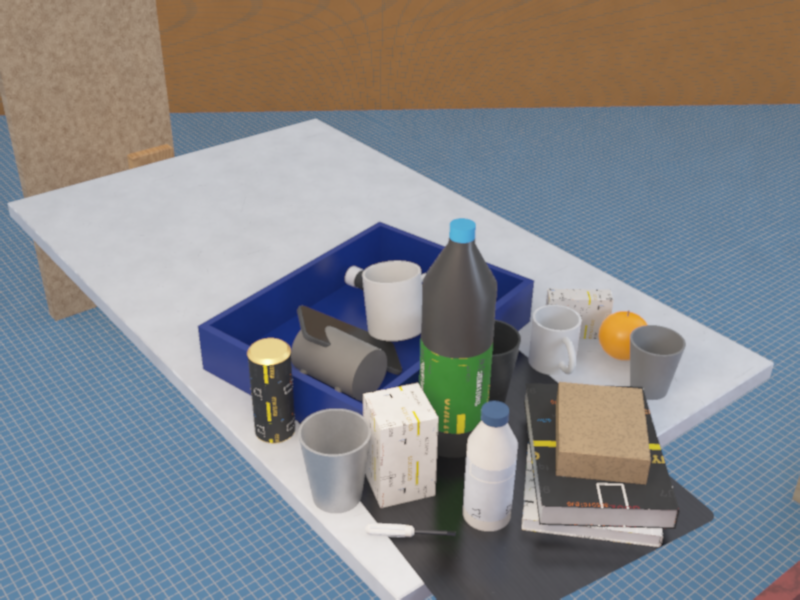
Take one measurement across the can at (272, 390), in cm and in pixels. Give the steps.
True size ≈ 5.1 cm
Endpoints: (251, 392), (292, 389)
Apparent size = sqrt((292 - 251)^2 + (392 - 389)^2) = 41 px
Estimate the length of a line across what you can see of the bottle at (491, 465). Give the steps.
True size ≈ 5.5 cm
Endpoints: (466, 463), (514, 468)
Apparent size = sqrt((514 - 466)^2 + (468 - 463)^2) = 48 px
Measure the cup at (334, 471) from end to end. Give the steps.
True size ≈ 12.1 cm
Endpoints: (334, 409), (334, 513)
Apparent size = 513 - 409 = 104 px
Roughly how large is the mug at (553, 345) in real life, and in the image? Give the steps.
True size ≈ 10.2 cm
Endpoints: (551, 374), (558, 305)
Apparent size = sqrt((558 - 551)^2 + (374 - 305)^2) = 69 px
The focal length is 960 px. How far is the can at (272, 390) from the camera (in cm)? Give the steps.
Depth = focal length * true size / apparent size = 960 * 5.1 / 41 = 119.4 cm
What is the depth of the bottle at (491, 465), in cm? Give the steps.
Depth = focal length * true size / apparent size = 960 * 5.5 / 48 = 110.0 cm
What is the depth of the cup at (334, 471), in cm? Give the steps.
Depth = focal length * true size / apparent size = 960 * 12.1 / 104 = 111.7 cm
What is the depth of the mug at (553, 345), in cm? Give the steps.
Depth = focal length * true size / apparent size = 960 * 10.2 / 69 = 141.9 cm
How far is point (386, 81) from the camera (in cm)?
466.9
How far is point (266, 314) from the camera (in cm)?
142.0
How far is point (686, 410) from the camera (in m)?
1.300
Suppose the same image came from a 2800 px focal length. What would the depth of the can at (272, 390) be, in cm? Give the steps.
Depth = focal length * true size / apparent size = 2800 * 5.1 / 41 = 348.3 cm
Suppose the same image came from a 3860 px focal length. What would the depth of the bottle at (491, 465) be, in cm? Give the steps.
Depth = focal length * true size / apparent size = 3860 * 5.5 / 48 = 442.3 cm
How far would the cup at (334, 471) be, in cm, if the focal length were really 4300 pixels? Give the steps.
Depth = focal length * true size / apparent size = 4300 * 12.1 / 104 = 500.3 cm
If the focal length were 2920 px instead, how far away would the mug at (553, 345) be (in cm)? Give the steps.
Depth = focal length * true size / apparent size = 2920 * 10.2 / 69 = 431.7 cm
